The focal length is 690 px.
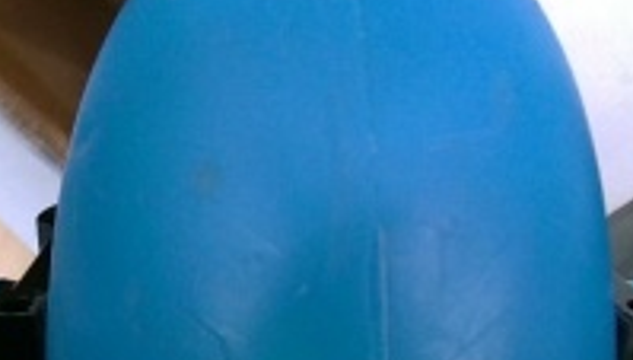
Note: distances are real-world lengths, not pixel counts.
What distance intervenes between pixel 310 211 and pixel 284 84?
0.01 metres

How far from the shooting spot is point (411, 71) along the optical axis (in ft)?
0.23

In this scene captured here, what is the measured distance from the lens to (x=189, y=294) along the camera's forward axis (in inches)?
2.48

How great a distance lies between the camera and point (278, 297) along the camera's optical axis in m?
0.06

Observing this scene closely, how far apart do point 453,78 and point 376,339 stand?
0.089 ft

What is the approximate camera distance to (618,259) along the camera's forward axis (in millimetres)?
466

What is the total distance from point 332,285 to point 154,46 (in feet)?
0.10

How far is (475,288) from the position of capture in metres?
0.07

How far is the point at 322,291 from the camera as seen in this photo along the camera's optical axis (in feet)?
0.21

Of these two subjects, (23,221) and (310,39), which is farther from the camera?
(23,221)

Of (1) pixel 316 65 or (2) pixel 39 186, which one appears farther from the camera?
(2) pixel 39 186

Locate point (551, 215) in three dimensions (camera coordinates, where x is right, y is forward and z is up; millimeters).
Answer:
(23, 72, -4)

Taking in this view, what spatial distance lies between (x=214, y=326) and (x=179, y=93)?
0.02 m

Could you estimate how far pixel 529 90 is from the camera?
0.246ft

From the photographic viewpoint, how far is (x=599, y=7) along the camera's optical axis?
1.092 feet

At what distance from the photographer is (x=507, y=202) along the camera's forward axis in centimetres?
6.9

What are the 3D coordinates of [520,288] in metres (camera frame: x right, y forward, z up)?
(0.019, 0.068, -0.010)

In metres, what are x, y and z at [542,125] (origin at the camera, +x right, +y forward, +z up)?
(0.023, 0.074, 0.005)

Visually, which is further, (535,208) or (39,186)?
(39,186)
